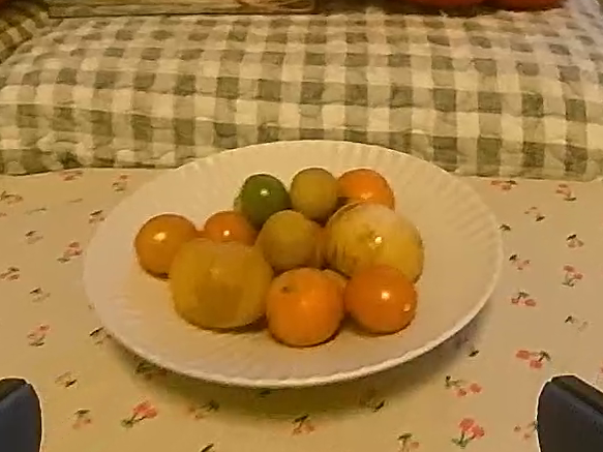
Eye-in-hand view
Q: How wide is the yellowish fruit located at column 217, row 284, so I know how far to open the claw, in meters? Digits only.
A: 0.047
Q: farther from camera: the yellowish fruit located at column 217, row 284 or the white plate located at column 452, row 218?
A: white plate
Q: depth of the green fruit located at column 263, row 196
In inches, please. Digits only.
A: 16.0
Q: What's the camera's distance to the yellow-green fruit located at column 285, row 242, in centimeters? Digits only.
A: 36.5
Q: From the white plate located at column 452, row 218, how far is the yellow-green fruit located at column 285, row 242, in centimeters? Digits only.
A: 10.1
